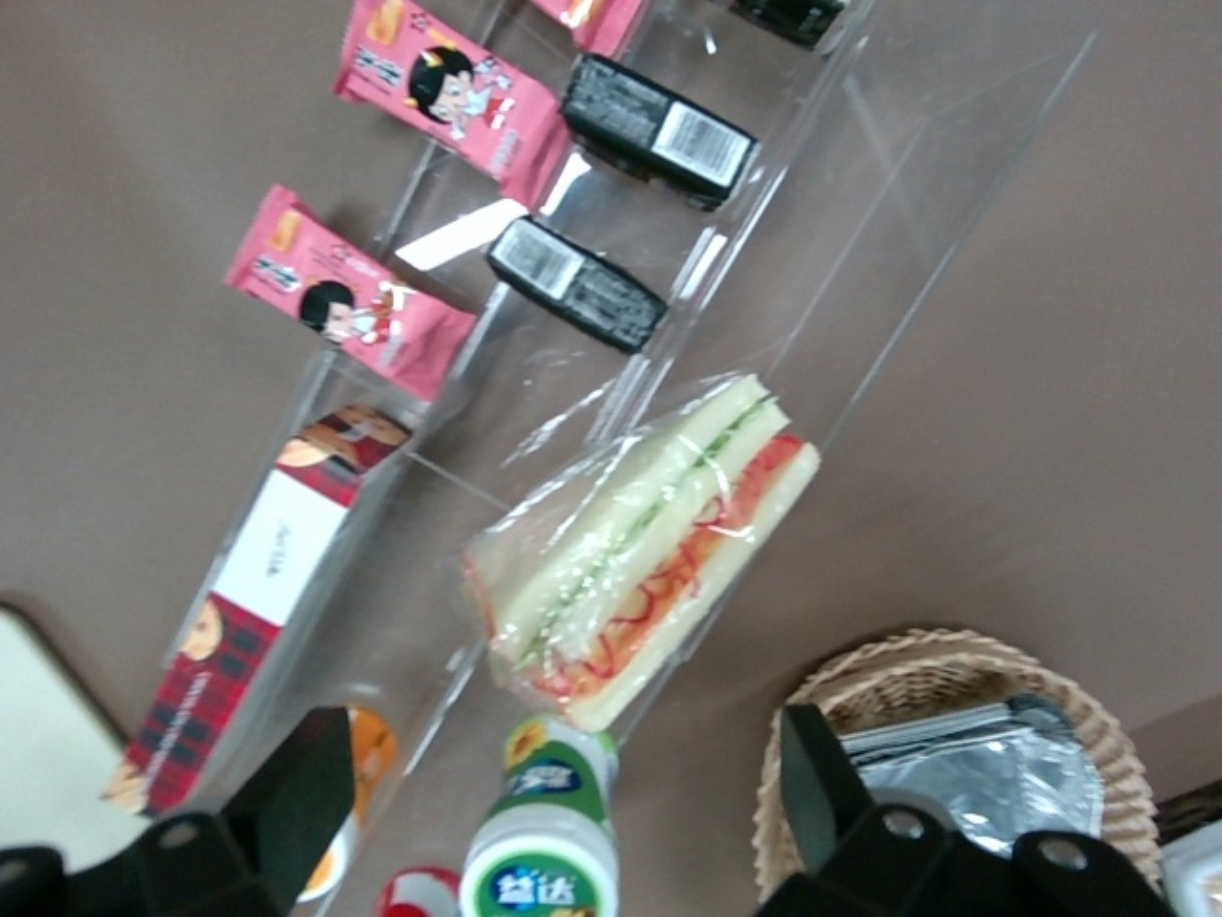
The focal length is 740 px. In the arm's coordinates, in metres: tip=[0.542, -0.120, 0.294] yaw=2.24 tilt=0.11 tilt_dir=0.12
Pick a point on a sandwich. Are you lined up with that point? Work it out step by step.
Sandwich: at (650, 554)
Spot straight below the gripper: (599, 590)
Gap right in the picture ≈ 0.014 m
Gap up in the picture ≈ 0.004 m
Picture right, in the arm's axes = (cos(yaw), sin(yaw)) = (cos(2.24), sin(2.24)) = (-0.620, 0.784)
Picture up, in the arm's axes = (-sin(yaw), cos(yaw)) = (-0.784, -0.620)
Move = gap right × picture right + gap up × picture up = 0.014 × (-0.620, 0.784) + 0.004 × (-0.784, -0.620) = (-0.012, 0.008) m
Target = tip + move = (0.542, -0.120) + (-0.012, 0.008) = (0.530, -0.112) m
Distance to move = √((-0.012)² + 0.008²) = 0.014 m
Lined up (within 0.02 m)? 0.014 < 0.02, so yes
